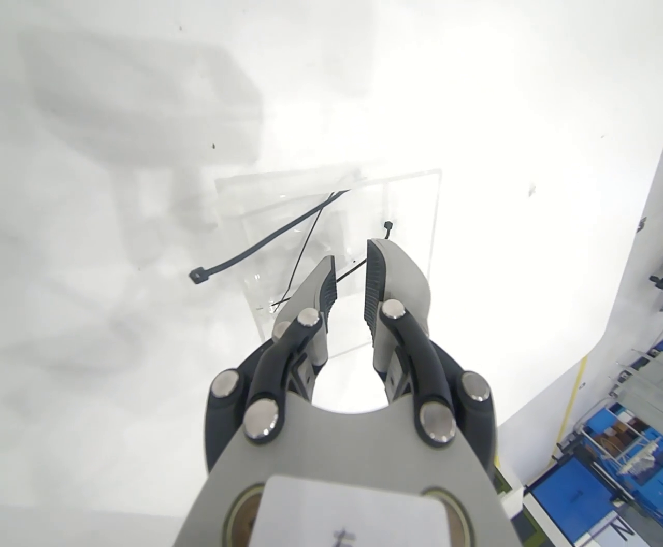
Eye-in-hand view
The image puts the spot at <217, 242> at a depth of 120 mm.
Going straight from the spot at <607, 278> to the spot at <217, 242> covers 492 mm.
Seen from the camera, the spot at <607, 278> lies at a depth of 336 mm.
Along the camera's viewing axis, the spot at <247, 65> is 95 mm out.
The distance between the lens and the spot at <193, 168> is 103 mm.
